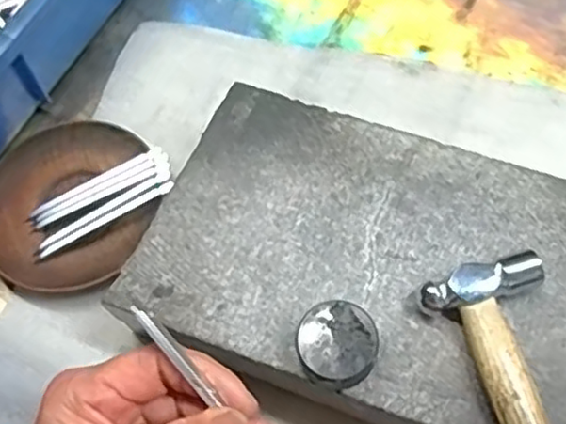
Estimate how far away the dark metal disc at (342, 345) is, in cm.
31.7
